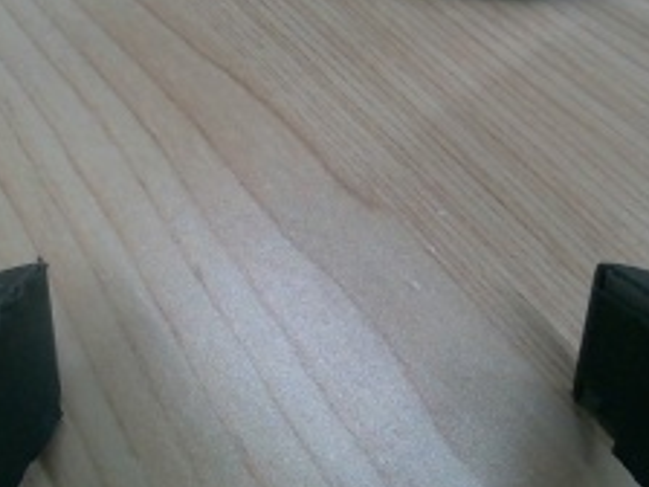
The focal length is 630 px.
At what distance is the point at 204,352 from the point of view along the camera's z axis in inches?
3.99

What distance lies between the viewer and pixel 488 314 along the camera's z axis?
0.109 m

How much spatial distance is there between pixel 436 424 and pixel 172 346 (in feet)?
0.143

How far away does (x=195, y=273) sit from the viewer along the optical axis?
108 mm

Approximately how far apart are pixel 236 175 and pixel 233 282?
0.89 inches

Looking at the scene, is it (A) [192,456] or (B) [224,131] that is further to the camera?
(B) [224,131]

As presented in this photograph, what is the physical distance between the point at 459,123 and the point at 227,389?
70 millimetres

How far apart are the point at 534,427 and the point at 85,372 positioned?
71 mm

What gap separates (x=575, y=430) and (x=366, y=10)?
0.097 metres

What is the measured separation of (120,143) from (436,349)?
71 mm

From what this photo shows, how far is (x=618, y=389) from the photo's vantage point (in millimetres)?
86

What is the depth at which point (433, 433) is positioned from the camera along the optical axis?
9.8 cm

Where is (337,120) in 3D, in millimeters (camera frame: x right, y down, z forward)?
(2, -25, 128)

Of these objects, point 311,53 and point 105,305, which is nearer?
point 105,305

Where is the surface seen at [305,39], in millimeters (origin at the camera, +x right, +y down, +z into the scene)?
(-4, -44, 138)

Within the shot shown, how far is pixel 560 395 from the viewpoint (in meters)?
0.103

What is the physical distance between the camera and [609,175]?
126mm

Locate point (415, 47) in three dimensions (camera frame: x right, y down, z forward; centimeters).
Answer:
(1.9, -4.2, 13.9)

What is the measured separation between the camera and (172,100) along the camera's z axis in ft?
0.418

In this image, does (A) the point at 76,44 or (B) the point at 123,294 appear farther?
(A) the point at 76,44

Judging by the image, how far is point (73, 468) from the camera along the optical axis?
91mm
